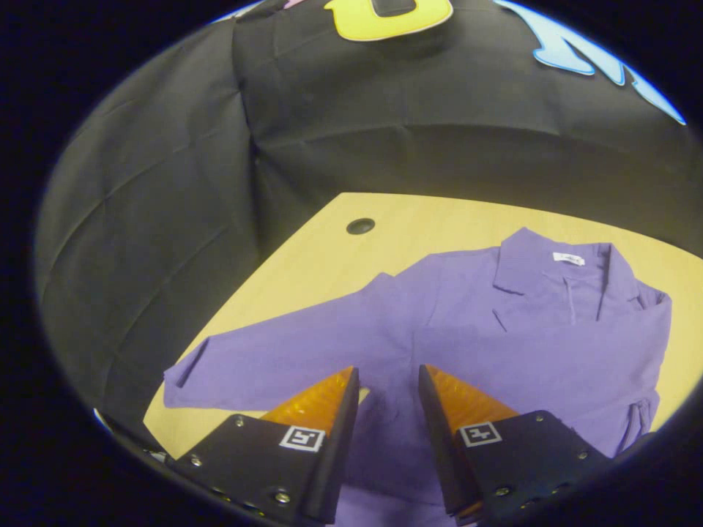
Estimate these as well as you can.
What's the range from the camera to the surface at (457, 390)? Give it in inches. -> 3.9 in
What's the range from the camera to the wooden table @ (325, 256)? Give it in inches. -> 15.0 in
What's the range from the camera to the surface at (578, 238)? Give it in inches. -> 10.3 in
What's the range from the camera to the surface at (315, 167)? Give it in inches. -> 24.7 in
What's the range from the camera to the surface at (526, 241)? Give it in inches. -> 10.2 in
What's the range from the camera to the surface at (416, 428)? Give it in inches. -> 5.9 in
